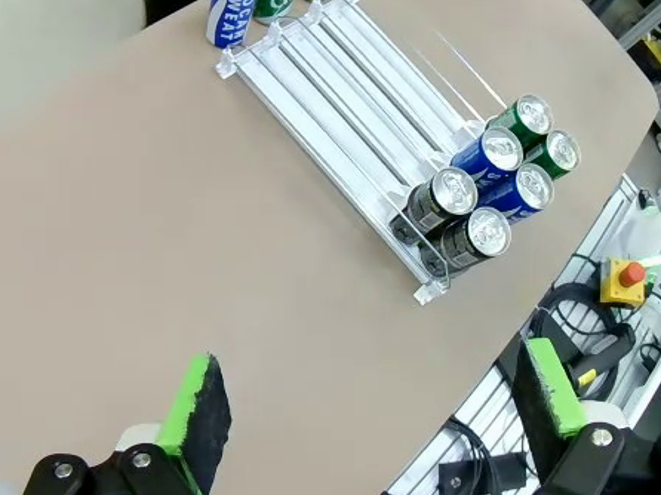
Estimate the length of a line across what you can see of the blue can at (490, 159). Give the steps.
True size ≈ 5.0 cm
Opposite edges: (475, 140), (505, 177)
Size in the image = √((505 − 475)² + (177 − 140)²) = 48 px
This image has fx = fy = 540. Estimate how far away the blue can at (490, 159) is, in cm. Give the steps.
Depth = focal length × true size ÷ size in the image = 540 × 5.0 ÷ 48 = 56.2 cm
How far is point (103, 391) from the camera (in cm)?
48.5
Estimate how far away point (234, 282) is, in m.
0.561
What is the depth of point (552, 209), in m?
0.728
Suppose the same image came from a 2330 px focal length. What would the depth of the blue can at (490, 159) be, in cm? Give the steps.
Depth = focal length × true size ÷ size in the image = 2330 × 5.0 ÷ 48 = 242.7 cm
